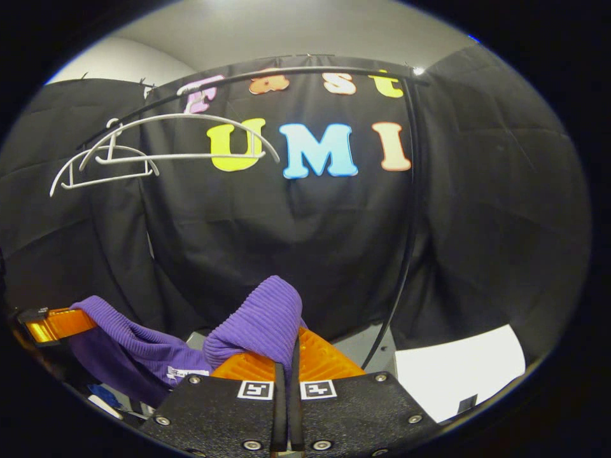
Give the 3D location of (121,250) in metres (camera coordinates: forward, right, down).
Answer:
(0.871, -1.133, 0.147)

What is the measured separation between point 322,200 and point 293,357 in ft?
2.880

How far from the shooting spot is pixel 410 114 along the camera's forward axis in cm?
29.1

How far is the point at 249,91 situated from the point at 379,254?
3.967 feet

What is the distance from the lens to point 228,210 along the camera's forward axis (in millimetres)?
945

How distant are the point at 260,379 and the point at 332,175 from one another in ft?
3.037

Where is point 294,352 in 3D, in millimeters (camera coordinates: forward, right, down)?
(96, -5, 79)

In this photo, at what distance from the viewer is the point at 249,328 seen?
0.329 feet

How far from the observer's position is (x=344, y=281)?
1.035 m

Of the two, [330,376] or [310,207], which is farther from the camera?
[310,207]

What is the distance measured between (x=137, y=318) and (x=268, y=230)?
1.136m

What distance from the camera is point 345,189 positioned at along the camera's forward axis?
924mm

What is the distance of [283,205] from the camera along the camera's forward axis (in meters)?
0.939

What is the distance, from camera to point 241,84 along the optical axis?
0.820 metres

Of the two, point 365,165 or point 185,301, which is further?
point 185,301

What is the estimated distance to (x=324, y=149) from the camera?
887 mm

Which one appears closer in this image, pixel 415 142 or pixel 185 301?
pixel 415 142
